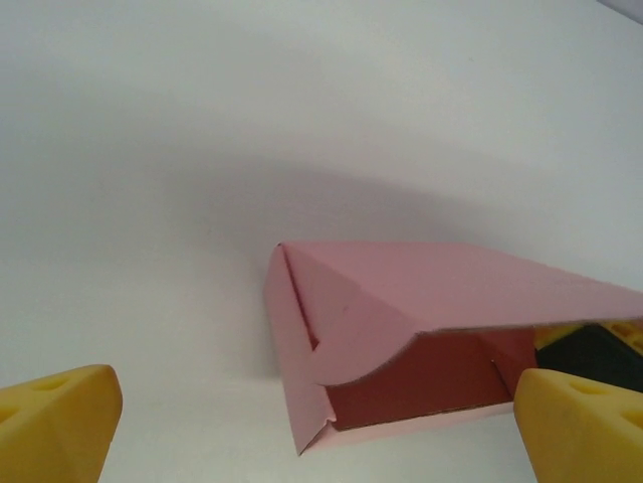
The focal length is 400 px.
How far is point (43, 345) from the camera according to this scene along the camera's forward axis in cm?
20.0

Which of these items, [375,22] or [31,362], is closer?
[31,362]

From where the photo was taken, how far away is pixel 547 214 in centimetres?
36.5

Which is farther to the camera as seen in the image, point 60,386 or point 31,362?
point 31,362

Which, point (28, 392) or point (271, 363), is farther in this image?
point (271, 363)

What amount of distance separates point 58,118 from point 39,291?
3.93 inches

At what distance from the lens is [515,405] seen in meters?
0.095

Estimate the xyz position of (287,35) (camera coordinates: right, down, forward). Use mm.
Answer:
(-23, -157, 299)

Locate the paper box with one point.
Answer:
(423, 322)

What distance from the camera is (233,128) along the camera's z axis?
26.6 centimetres

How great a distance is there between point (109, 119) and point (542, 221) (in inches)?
14.14

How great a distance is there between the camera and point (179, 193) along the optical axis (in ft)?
0.796

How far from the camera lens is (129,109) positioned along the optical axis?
242 millimetres

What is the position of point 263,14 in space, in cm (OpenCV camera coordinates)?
(-4.1, -17.1, 29.5)

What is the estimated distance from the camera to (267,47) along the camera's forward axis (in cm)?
29.0

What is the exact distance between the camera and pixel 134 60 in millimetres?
250

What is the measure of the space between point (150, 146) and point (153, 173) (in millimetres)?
18

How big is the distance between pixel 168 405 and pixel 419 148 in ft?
0.848
